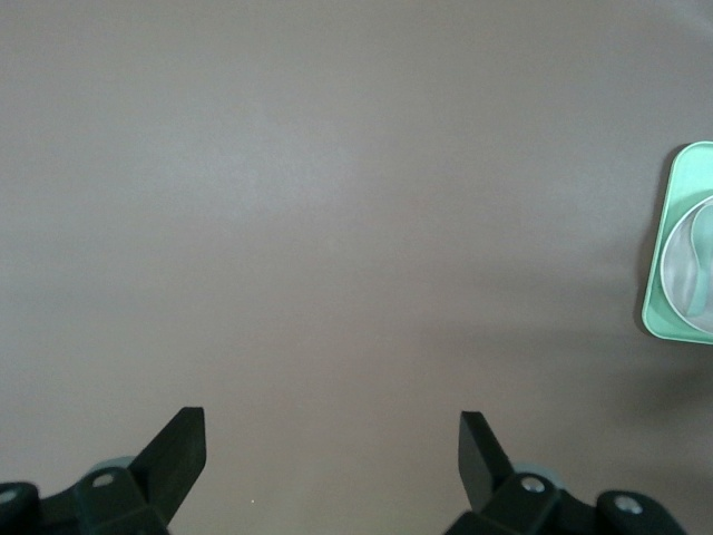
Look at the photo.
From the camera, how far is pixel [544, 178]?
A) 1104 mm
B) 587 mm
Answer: B) 587 mm
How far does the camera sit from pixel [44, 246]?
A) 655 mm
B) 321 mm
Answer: A) 655 mm
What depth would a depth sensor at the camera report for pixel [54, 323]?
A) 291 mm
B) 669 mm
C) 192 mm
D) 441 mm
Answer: B) 669 mm
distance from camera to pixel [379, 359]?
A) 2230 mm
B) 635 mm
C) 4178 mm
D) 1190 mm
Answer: B) 635 mm
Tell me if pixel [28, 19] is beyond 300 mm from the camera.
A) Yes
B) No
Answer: A) Yes
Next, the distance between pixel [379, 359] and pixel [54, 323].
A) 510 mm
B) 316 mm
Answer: A) 510 mm
